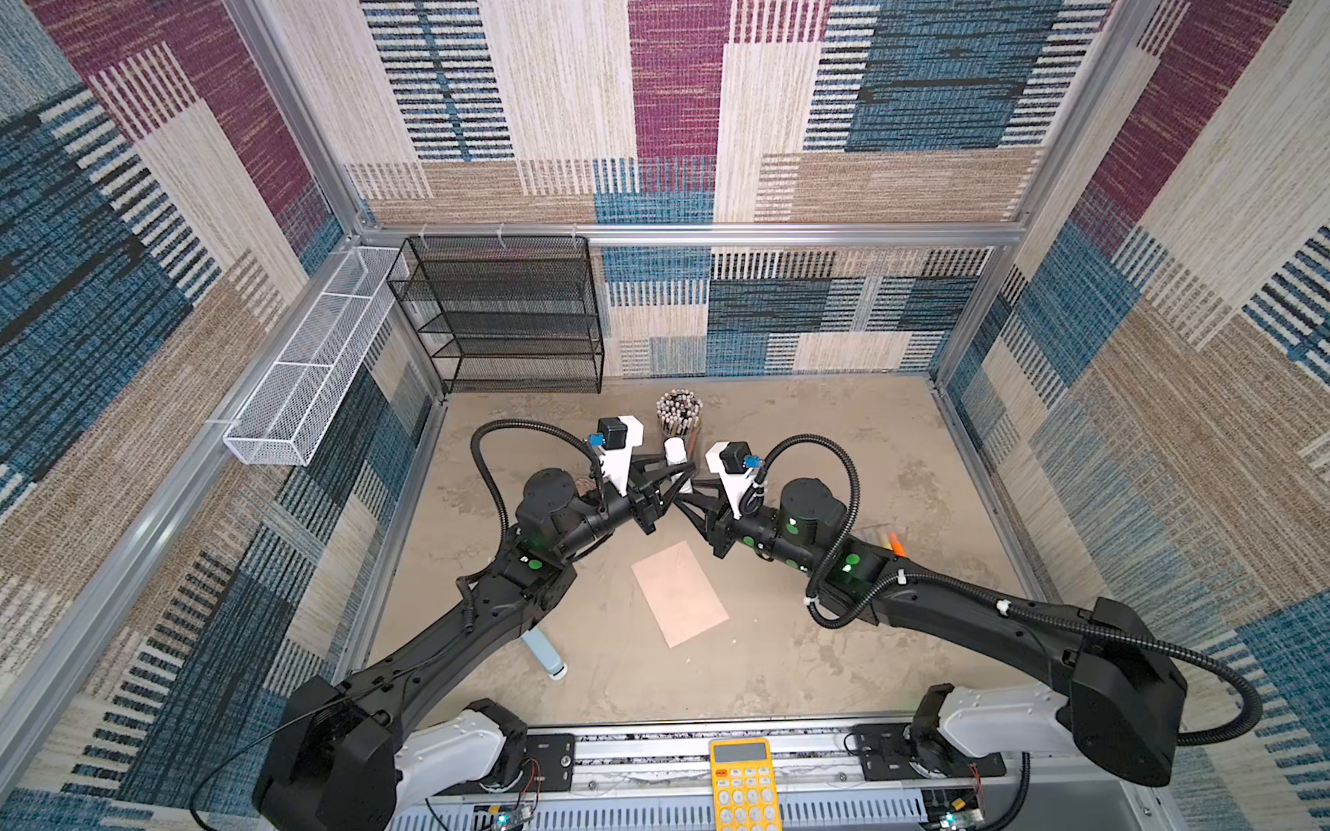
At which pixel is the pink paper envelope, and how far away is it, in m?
(676, 586), 0.913 m
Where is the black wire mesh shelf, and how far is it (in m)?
(492, 314), 1.114 m
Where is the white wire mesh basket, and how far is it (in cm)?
(348, 309), 87.2 cm
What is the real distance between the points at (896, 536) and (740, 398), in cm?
43.7
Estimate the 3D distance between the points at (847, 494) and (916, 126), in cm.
64.4
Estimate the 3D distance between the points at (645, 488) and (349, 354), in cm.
47.6
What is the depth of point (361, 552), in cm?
95.8
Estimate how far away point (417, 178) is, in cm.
88.3
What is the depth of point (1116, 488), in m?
0.783
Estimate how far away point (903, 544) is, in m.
0.952
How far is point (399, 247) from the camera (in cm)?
91.2
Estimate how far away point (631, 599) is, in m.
0.906
